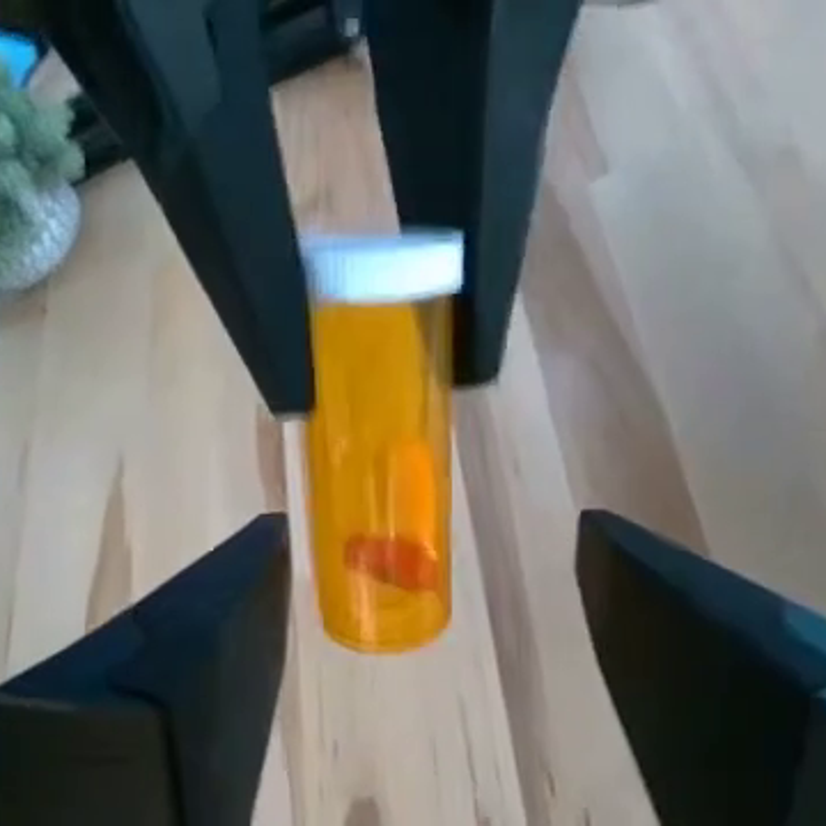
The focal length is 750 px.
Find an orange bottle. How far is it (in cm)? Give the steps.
Location: (384, 469)
Edge pixels: (382, 235), (382, 652)
Apparent span = 652 - 235 = 417 px
Actual span: about 5.6 cm
Distance = focal length * actual span / apparent span = 750 * 5.6 / 417 = 10.1 cm
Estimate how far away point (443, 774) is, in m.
0.282
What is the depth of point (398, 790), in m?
0.287
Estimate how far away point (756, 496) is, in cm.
27.6
